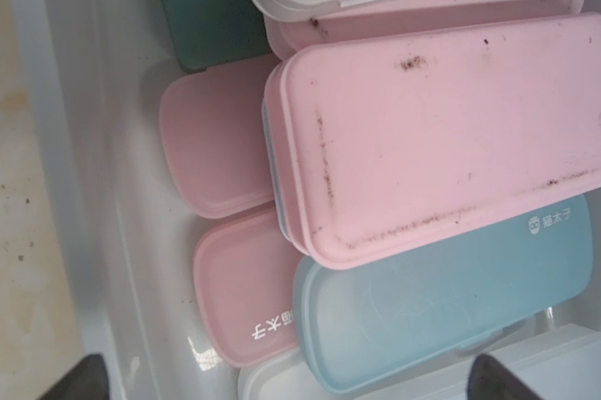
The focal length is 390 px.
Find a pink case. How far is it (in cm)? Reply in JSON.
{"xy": [446, 134], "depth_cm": 17.2}
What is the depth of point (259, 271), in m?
0.22
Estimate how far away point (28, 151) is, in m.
0.19
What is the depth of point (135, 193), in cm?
21.0
